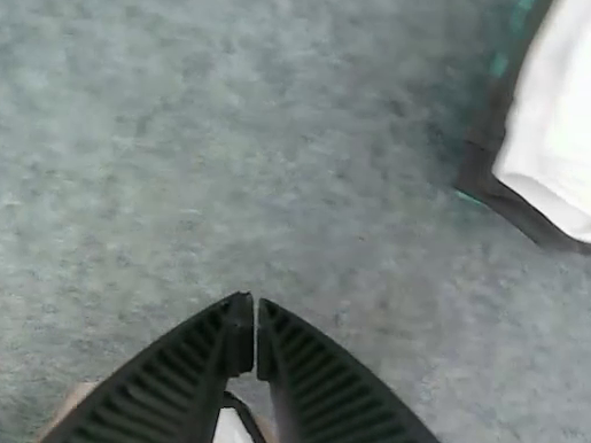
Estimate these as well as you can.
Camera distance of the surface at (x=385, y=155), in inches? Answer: About 9.1 in.
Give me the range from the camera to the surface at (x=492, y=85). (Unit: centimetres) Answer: About 22.8 cm.
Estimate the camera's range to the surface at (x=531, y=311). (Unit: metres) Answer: About 0.253 m.
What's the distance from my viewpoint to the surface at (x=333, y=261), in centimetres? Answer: About 23.9 cm.
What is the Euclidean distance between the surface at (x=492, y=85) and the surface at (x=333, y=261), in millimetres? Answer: About 104 mm.
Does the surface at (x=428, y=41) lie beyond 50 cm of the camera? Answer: No.
